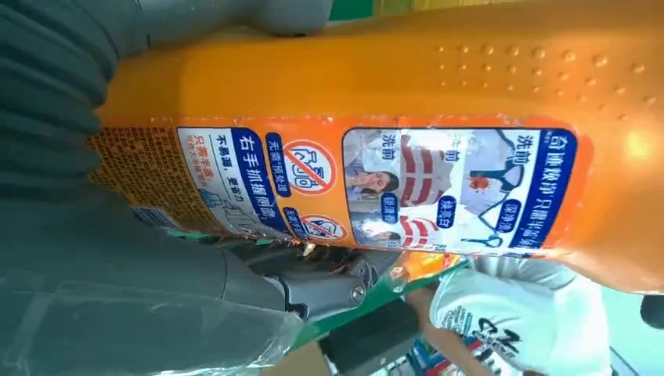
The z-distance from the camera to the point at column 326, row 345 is 79 centimeters.
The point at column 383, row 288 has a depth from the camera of 73 centimeters.
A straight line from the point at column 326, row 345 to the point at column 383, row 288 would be 20 centimeters long.
